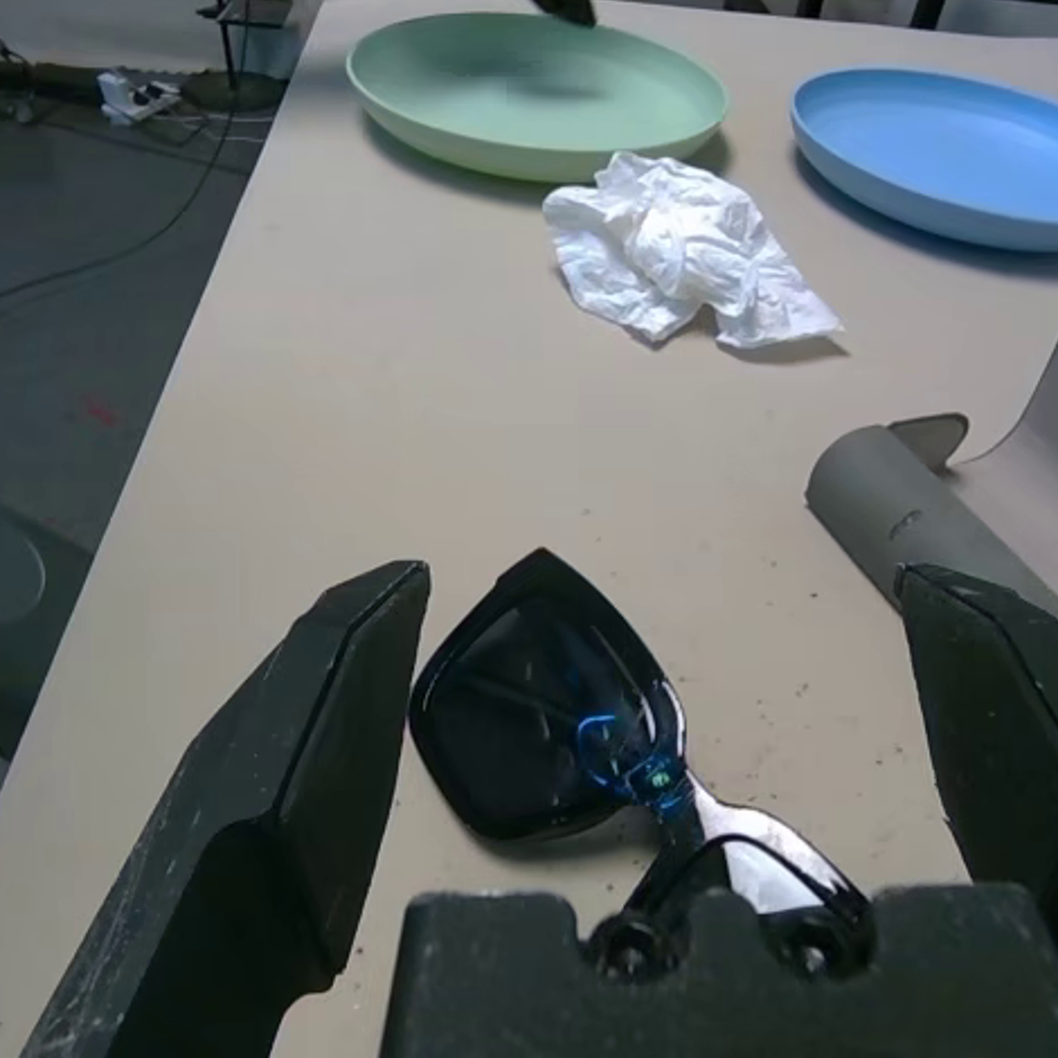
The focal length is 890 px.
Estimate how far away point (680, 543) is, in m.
0.245
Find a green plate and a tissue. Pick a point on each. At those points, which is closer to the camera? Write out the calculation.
Green plate: at (512, 95), depth ≈ 46.8 cm
Tissue: at (660, 241), depth ≈ 31.8 cm
Comparison: 31.8 < 46.8
Closer to the camera: tissue
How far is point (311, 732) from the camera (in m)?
0.086
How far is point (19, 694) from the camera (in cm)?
36.1
